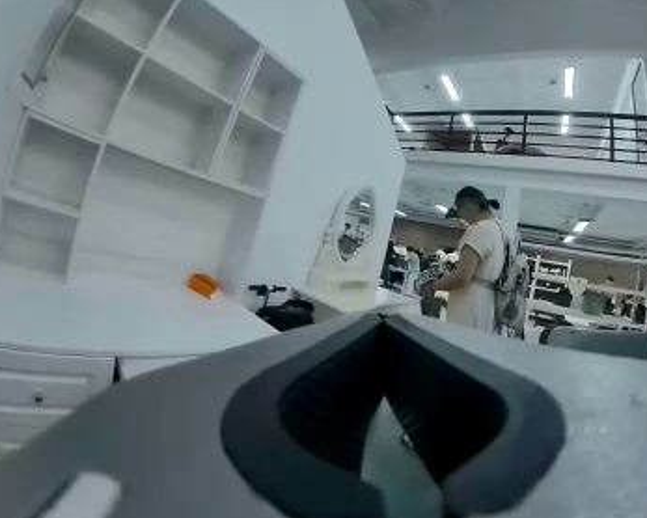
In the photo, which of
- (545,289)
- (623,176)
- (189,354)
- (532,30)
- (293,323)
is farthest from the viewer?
(545,289)

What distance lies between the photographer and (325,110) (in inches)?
64.53

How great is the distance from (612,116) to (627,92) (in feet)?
6.34

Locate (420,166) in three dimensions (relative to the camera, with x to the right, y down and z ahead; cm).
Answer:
(152.1, -142.0, 409.5)

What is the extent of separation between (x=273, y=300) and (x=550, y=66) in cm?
610.0

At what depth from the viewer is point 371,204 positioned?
7.392ft

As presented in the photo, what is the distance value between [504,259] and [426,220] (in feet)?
17.99

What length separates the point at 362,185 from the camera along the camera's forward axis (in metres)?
2.06

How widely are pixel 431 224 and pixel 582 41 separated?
195.67 inches

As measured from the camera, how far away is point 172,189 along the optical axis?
1.19m

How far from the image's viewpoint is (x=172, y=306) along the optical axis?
3.494 ft

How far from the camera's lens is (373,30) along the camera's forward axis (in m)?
4.53

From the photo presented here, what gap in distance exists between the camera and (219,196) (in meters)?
1.36

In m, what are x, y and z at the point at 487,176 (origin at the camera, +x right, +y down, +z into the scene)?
(2.315, -1.088, 3.436)

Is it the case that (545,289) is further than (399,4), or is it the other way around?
(545,289)

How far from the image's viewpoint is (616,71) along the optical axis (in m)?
2.65

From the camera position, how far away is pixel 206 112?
1.15 metres

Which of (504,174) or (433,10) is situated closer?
(504,174)

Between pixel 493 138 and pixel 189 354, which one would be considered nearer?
pixel 189 354

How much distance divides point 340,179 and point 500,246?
45.29 inches

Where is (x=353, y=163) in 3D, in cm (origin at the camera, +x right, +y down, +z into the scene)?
(21.0, -70.1, 198.9)

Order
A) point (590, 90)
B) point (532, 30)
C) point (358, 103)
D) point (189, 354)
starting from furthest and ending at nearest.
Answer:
1. point (590, 90)
2. point (532, 30)
3. point (358, 103)
4. point (189, 354)

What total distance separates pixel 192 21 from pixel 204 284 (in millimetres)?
1147
